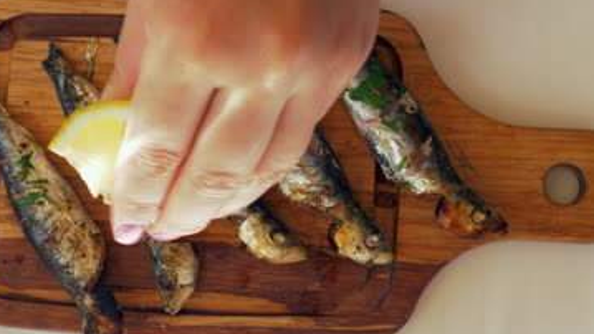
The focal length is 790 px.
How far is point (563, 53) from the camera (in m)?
0.448
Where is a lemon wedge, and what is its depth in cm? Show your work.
Pixel: (93, 143)
Endpoints: (93, 195), (98, 103)
Apparent size = √((98 − 93)² + (195 − 103)²) = 92 px
Actual size ≈ 3.7 cm
Depth = focal length × actual size ÷ apparent size = 790 × 3.7 ÷ 92 = 31.8 cm
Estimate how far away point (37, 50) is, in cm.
43.6
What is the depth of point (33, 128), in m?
0.436
